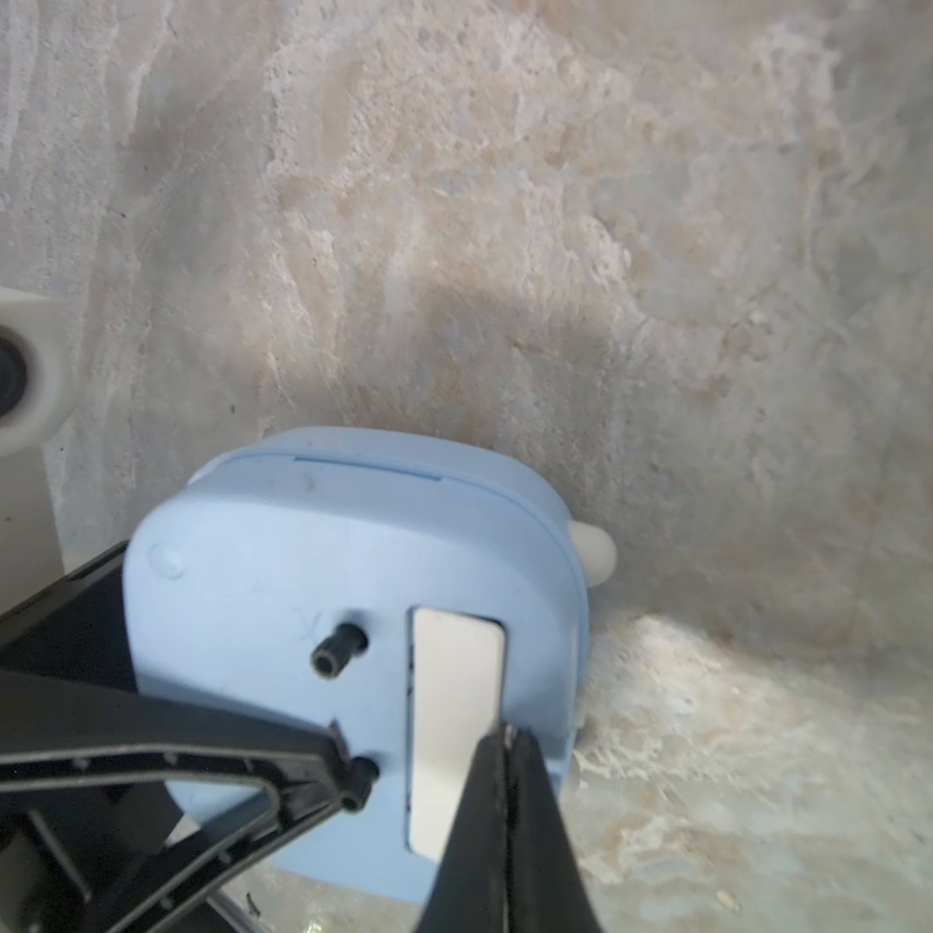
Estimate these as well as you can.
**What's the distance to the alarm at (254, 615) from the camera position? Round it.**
Looks like 9cm.

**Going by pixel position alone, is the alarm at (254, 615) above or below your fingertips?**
The alarm at (254, 615) appears above the fingertips in the 2D image.

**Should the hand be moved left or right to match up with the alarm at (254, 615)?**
The alarm at (254, 615)? left.

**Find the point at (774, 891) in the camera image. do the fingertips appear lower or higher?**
The fingertips are higher in the camera image.

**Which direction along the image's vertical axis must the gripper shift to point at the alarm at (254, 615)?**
Head up to aim at the alarm at (254, 615).

